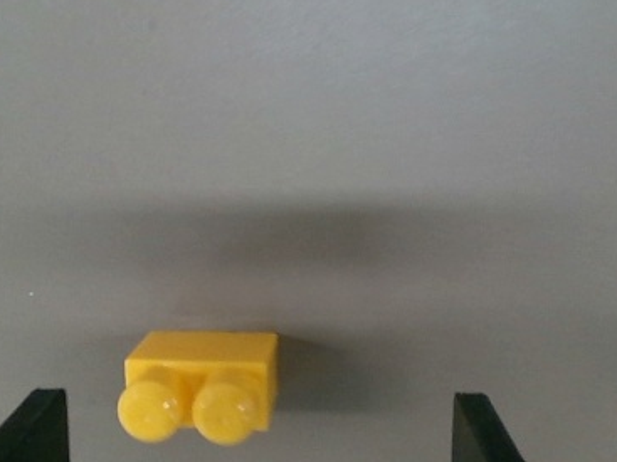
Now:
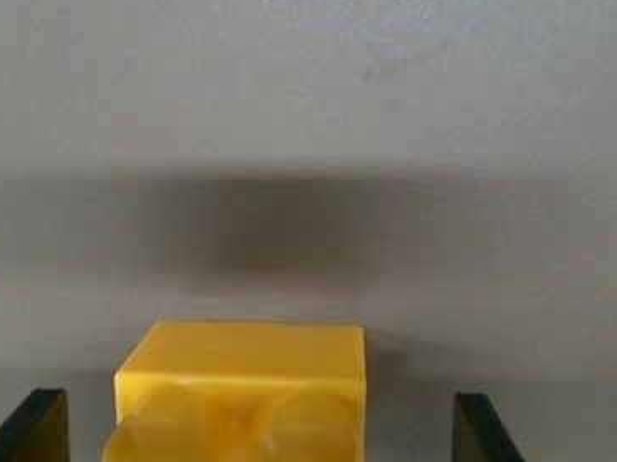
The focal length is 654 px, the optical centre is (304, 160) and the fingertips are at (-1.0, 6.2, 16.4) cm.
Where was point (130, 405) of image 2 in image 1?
[134, 377]
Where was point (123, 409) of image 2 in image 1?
[130, 379]
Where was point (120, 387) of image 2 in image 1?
[128, 367]
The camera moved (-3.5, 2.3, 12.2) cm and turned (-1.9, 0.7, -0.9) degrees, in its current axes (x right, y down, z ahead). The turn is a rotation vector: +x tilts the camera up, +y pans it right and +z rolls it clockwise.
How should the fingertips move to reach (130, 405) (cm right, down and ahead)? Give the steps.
In image 1: (134, 377)
Lens distortion: small
With the camera's turn undone = (134, 377) rotated by (1.9, -0.7, 0.9) degrees = (124, 351)
Disparity in y = 351 - 405 = -54 px
Pixels from centre = 351 - 160 = 191 px
Depth = (focal length * move down - pixels from centre * move ahead) / disparity = (654 * 2.3 - 191 * 12.2) / (-54) = (1504.2 - 2330.2) / (-54) = -826 / (-54) = 15.3 cm
Right of the camera = (x - centre x) * depth / focal length = (130 - 304) * 15.3 / 654 = -4.1 cm
Down from the camera = (y - centre y) * depth / focal length = (405 - 160) * 15.3 / 654 = 5.7 cm
From the fingertips = (right, down, depth) - fingertips = (-4.1, 5.7, 15.3) - (-1.0, 6.2, 16.4) = (-3.1, -0.5, -1.1) cm
Between the fingers? maybe
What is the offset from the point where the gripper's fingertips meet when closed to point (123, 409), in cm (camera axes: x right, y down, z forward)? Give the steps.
In image 1: (130, 379)
Lens distortion: small
With the camera's turn undone = (130, 379) rotated by (1.9, -0.7, 0.9) degrees = (120, 353)
Disparity in y = 353 - 409 = -56 px
Pixels from centre = 353 - 160 = 193 px
Depth = (focal length * move down - pixels from centre * move ahead) / disparity = (654 * 2.3 - 193 * 12.2) / (-56) = (1504.2 - 2354.6) / (-56) = -850.4 / (-56) = 15.2 cm
Right of the camera = (x - centre x) * depth / focal length = (123 - 304) * 15.2 / 654 = -4.2 cm
Down from the camera = (y - centre y) * depth / focal length = (409 - 160) * 15.2 / 654 = 5.8 cm
From the fingertips = (right, down, depth) - fingertips = (-4.2, 5.8, 15.2) - (-1.0, 6.2, 16.4) = (-3.2, -0.4, -1.2) cm
Between the fingers? maybe
